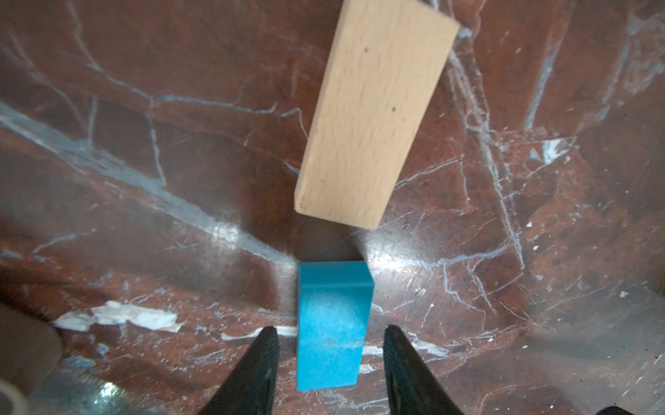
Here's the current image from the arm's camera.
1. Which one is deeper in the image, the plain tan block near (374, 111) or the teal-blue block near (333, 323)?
The teal-blue block.
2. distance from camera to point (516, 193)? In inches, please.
4.0 inches.
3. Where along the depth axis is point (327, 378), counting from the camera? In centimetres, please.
10.8 centimetres.
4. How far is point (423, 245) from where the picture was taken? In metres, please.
0.105 metres.
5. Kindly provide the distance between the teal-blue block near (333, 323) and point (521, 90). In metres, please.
0.108 metres.
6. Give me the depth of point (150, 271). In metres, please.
0.090 metres.
